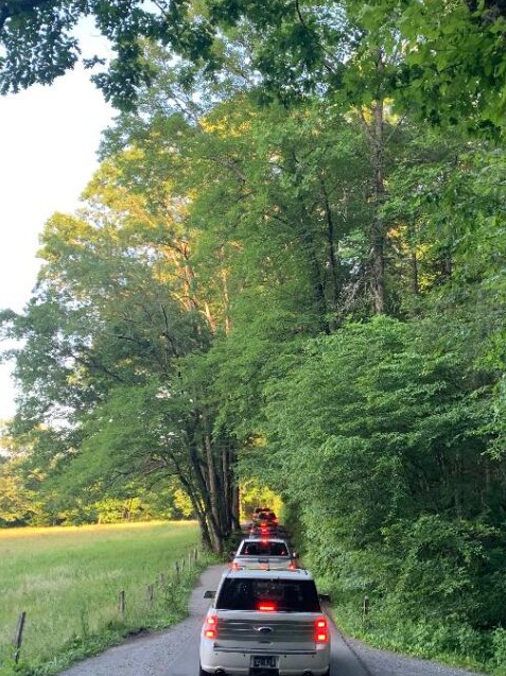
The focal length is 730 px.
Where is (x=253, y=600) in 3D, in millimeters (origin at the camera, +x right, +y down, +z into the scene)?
(6, 3467, 9744)

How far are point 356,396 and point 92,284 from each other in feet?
62.8

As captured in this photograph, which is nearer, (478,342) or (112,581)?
(478,342)

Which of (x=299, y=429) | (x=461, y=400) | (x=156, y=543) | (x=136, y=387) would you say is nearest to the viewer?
(x=461, y=400)

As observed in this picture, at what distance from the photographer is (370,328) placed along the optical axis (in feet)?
57.3

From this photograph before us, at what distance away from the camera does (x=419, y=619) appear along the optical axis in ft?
50.4

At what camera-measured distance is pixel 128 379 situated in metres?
35.1

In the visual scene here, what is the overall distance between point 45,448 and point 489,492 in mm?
23176

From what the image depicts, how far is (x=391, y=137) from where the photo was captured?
22.4 meters

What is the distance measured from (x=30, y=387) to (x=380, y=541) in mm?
21578

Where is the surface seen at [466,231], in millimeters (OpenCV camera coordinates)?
(2309, -1149, 7815)

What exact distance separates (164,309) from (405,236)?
53.7 ft

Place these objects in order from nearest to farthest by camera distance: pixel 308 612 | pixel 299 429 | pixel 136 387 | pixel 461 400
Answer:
pixel 308 612 < pixel 461 400 < pixel 299 429 < pixel 136 387

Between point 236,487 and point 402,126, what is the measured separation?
1058 inches

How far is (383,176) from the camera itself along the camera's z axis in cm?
2206

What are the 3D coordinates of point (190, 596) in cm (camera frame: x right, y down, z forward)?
(-186, 776, 2222)

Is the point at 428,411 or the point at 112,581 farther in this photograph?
the point at 112,581

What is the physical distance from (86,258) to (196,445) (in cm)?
1076

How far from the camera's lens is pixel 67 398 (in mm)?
35153

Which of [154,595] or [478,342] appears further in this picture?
[154,595]

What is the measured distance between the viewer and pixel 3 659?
461 inches

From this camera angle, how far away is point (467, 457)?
59.9ft

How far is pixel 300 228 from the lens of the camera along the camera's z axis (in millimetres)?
24648
